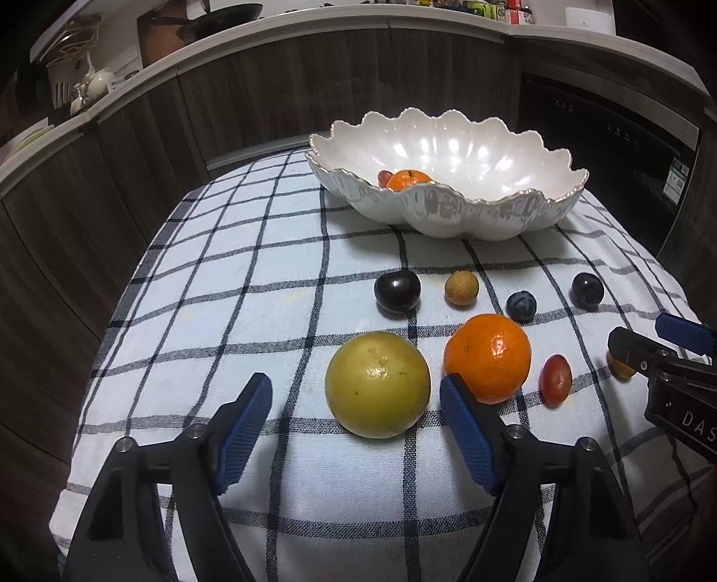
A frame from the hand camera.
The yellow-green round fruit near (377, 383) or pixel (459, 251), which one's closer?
yellow-green round fruit near (377, 383)

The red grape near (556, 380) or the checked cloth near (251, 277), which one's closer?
red grape

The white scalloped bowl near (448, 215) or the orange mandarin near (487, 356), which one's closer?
orange mandarin

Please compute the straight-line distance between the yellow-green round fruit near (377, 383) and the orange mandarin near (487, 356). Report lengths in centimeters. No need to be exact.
5

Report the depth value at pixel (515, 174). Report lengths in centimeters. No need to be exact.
27

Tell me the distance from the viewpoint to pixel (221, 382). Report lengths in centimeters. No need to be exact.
15

